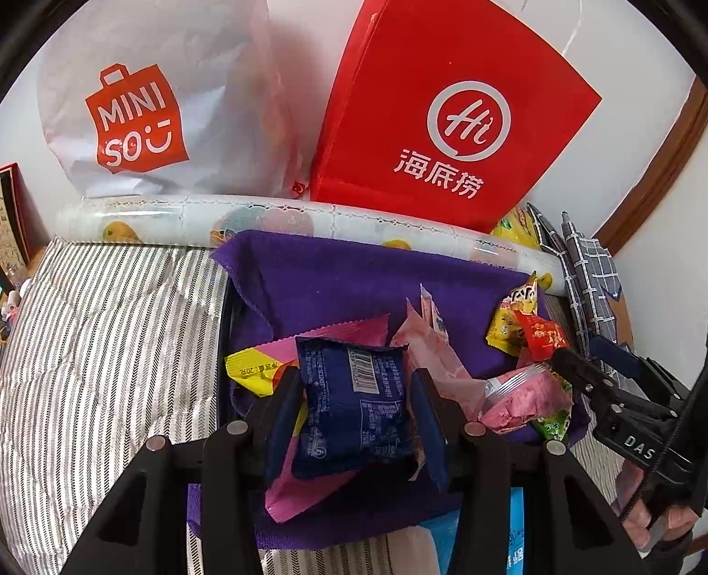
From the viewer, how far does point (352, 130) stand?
0.718ft

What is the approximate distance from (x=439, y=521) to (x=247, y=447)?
0.116 metres

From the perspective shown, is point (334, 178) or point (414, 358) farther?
point (334, 178)

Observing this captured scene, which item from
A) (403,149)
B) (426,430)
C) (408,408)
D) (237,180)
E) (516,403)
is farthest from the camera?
(403,149)

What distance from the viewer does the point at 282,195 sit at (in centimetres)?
27.5

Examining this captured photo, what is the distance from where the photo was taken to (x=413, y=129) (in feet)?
0.722

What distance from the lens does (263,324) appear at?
0.609 feet

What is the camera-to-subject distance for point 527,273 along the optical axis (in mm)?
306

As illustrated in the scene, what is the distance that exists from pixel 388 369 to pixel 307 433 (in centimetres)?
4.4

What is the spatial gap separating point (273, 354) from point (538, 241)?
0.454 metres

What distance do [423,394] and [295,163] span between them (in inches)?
10.76

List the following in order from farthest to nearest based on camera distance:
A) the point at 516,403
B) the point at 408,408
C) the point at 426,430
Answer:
the point at 516,403, the point at 408,408, the point at 426,430

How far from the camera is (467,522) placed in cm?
4.2

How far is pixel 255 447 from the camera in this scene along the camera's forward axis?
0.223 feet

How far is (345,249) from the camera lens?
0.762 feet

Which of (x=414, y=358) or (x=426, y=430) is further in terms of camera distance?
(x=414, y=358)

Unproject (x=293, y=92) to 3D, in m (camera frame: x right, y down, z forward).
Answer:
(-0.069, -0.223, 0.261)

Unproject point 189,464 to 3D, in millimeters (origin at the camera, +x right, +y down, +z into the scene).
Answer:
(-49, 51, 60)

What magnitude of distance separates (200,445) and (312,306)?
0.158m

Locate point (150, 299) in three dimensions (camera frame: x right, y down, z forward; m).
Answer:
(-0.161, 0.007, 0.182)

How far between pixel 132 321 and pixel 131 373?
1.65 inches

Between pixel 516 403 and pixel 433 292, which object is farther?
pixel 433 292

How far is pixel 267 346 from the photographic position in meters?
0.160
